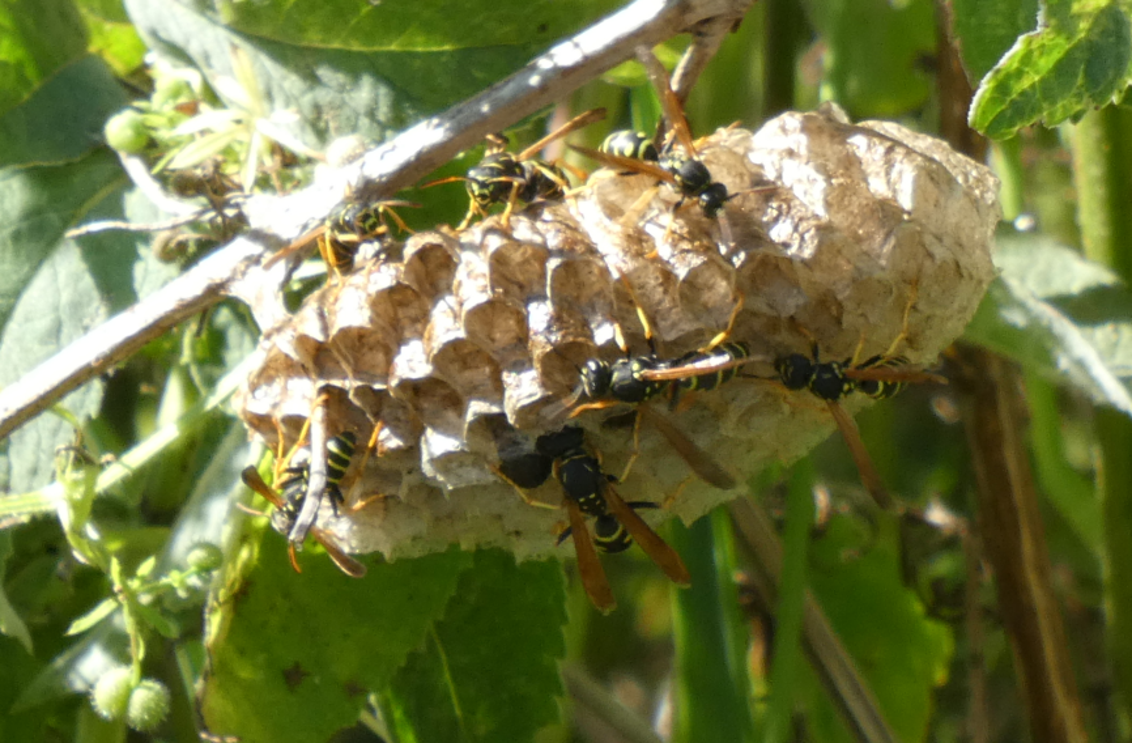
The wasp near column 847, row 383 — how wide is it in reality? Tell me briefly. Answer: It measures about 1.6 cm.
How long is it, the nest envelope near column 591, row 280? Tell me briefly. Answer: 6.5 cm or so.
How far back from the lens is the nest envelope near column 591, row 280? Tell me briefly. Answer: About 14.2 cm.
